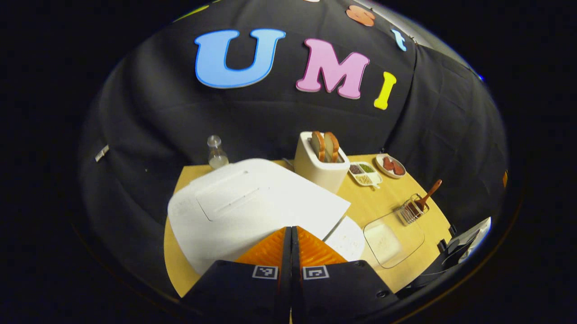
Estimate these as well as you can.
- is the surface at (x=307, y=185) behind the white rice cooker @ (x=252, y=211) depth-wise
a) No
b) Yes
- b
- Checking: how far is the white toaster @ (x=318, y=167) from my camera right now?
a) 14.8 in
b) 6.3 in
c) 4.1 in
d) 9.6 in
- a
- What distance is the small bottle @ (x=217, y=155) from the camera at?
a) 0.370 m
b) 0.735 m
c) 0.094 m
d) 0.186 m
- a
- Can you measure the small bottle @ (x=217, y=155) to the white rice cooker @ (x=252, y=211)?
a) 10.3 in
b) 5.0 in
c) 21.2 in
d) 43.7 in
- a
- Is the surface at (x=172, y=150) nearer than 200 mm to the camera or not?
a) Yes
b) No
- b
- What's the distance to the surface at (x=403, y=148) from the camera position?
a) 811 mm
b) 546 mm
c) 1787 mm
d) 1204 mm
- a
